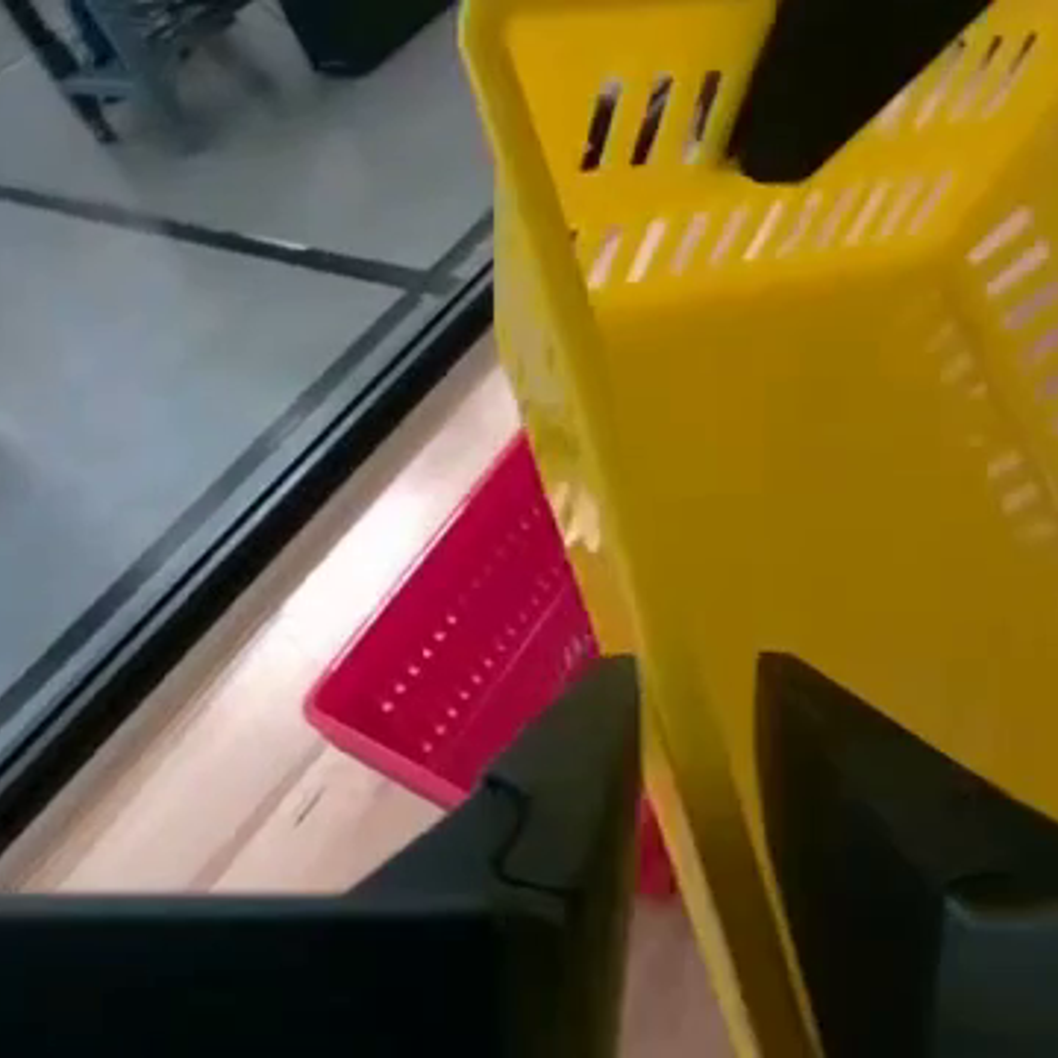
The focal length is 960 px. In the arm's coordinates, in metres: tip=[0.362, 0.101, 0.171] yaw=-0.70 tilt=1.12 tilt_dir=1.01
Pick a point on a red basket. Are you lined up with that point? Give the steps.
Red basket: pixel (471, 648)
Where the gripper would land if lowered straight down: (706, 703)
Error right in the picture: about -0.104 m
Error up in the picture: about 0.132 m
Picture right, in the arm's axes = (cos(yaw), sin(yaw)) = (cos(-0.70), sin(-0.70)) = (0.765, -0.644)
Picture up, in the arm's axes = (-sin(yaw), cos(yaw)) = (0.644, 0.765)
Move = error right * picture right + error up * picture up = -0.104 * (0.765, -0.644) + 0.132 * (0.644, 0.765) = (0.005, 0.168) m
Goal = tip + move = (0.362, 0.101) + (0.005, 0.168) = (0.367, 0.269) m
Length of the move = sqrt(0.005^2 + 0.168^2) = 0.168 m
Lined up (within 0.02 m)? 0.168 >= 0.02, so no
